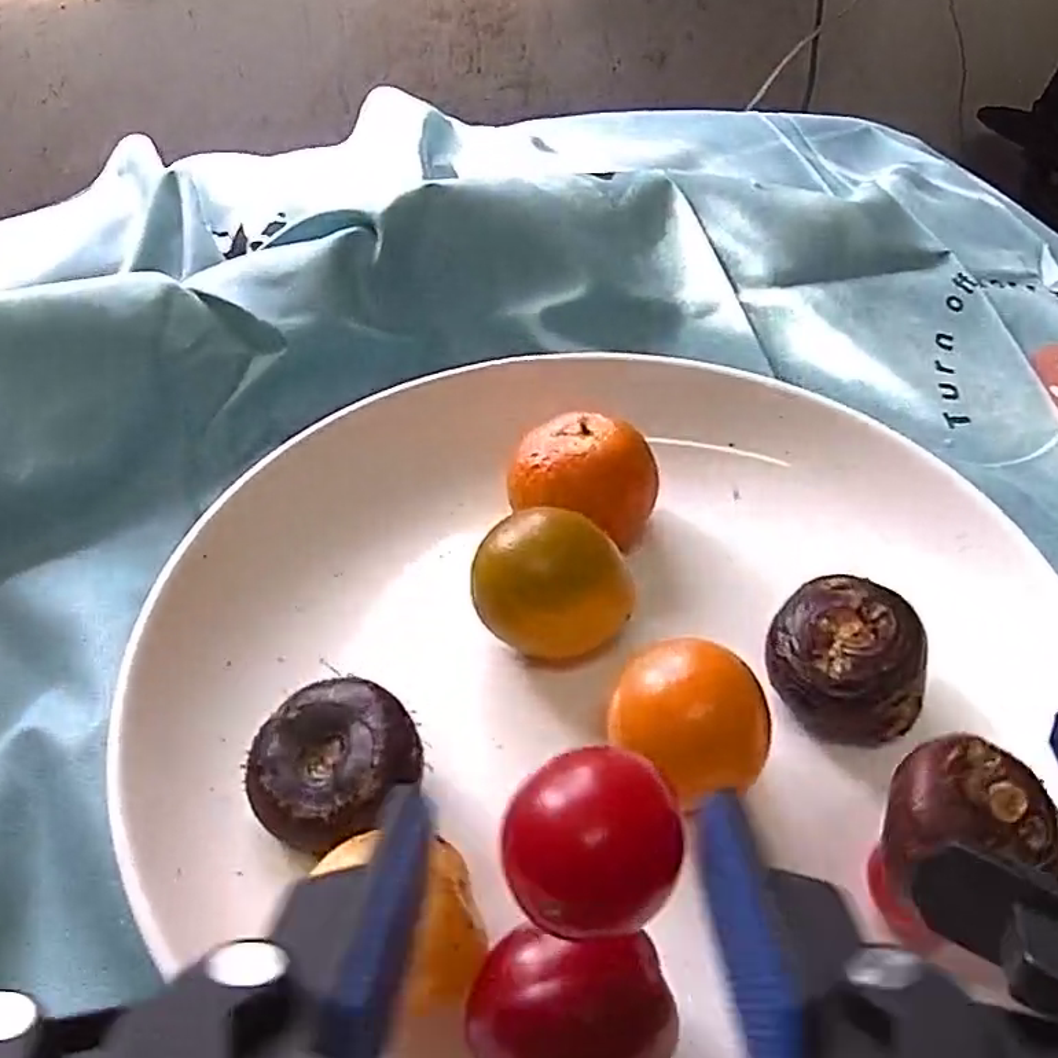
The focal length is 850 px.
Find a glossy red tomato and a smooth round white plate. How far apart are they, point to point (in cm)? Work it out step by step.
Glossy red tomato: pixel (590, 841), depth ≈ 10.8 cm
Smooth round white plate: pixel (232, 599), depth ≈ 21.4 cm
Offset in the image plane ≈ 9.6 cm
Depth offset = 21.4 - 10.8 = 10.6 cm
Total distance = sqrt(offset in the image plane^2 + depth offset^2) = sqrt(9.6^2 + 10.6^2) = 14.3 cm
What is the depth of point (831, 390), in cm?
32.0
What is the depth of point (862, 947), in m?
0.08
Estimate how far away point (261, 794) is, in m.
0.18
